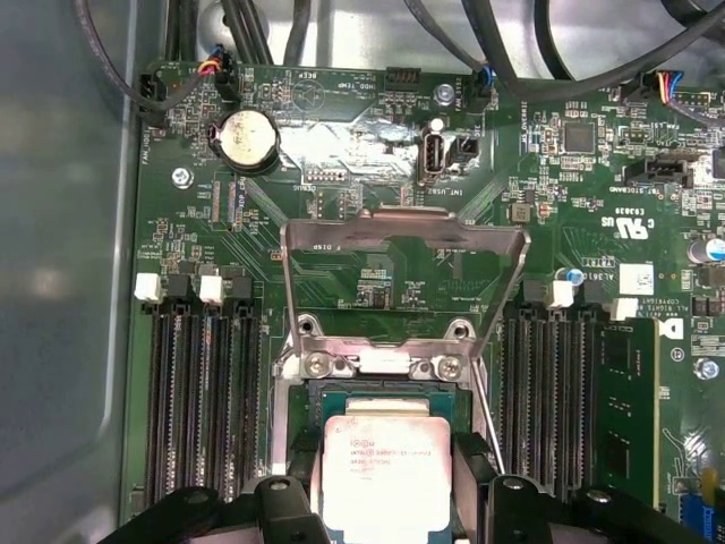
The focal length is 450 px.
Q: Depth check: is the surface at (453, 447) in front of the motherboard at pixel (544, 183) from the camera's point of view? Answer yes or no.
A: Yes.
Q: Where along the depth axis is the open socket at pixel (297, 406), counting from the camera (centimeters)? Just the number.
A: 15.9
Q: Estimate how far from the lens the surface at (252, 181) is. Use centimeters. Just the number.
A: 16.4
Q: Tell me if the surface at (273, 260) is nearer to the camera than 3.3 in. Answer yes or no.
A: No.
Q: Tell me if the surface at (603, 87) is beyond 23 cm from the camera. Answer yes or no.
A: No.
